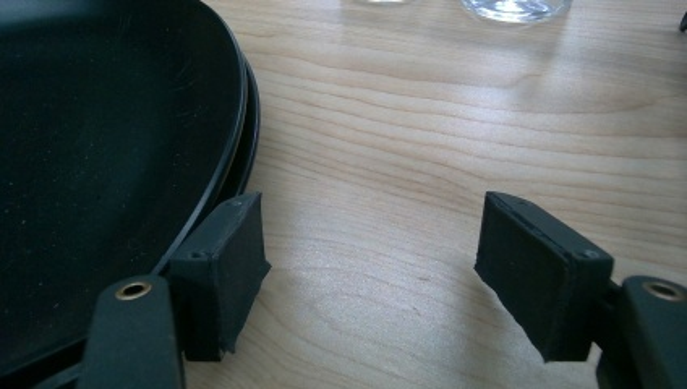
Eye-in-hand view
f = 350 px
Operator: Estimate the distance from the camera to the point at (428, 65). Use a full sentence.
Robot: The camera sees the point at (428, 65) at a depth of 17.0cm.
Operator: Straight-line distance, the point at (362, 337) to the point at (161, 156)? Tell me briefly.
Robot: Straight-line distance, the point at (362, 337) to the point at (161, 156): 9.1cm.
Operator: depth check: the point at (54, 44) beyond the point at (180, 89)? Return a boolean.
Robot: True
Operator: I'd like the distance from the camera to the point at (485, 80). Use a full sentence.
Robot: The camera's distance to the point at (485, 80) comes out to 16.1cm.
Operator: If you measured straight from the point at (54, 44) to the point at (180, 89) with a ruler, what would you get? Use a full sentence.
Robot: The distance from the point at (54, 44) to the point at (180, 89) is 8.4cm.
